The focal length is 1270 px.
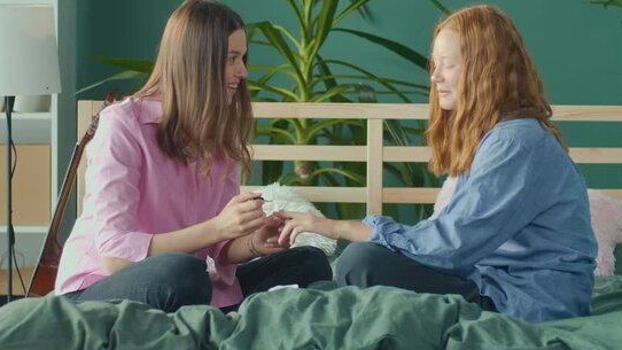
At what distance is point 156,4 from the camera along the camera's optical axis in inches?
177

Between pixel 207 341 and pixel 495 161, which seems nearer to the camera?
pixel 207 341

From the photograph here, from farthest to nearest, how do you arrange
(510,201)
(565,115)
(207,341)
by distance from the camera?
(565,115) → (510,201) → (207,341)

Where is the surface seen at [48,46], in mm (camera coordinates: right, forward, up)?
(-723, 3496, 354)

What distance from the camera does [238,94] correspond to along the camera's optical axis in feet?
8.39

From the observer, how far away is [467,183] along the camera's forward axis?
2.29 m

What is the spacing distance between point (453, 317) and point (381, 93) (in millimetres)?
2350

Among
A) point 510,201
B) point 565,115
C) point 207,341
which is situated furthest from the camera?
point 565,115

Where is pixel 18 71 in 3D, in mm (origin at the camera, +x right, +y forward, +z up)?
(-794, 3450, 281)

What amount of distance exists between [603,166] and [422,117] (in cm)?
106

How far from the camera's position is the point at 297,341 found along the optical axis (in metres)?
1.85

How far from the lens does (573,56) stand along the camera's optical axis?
177 inches

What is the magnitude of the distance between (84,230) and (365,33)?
72.3 inches

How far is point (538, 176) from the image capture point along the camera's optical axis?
2.29 m

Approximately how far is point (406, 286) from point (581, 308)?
0.34 m

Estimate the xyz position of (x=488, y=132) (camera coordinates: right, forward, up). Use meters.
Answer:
(0.33, 2.34, 0.08)

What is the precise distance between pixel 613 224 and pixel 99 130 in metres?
1.54

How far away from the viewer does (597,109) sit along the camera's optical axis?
3.74 metres

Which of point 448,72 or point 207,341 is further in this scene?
point 448,72

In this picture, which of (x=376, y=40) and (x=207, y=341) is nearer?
(x=207, y=341)

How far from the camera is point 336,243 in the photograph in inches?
136

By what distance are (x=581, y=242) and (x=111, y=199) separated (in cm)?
87

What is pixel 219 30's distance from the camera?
2452 mm
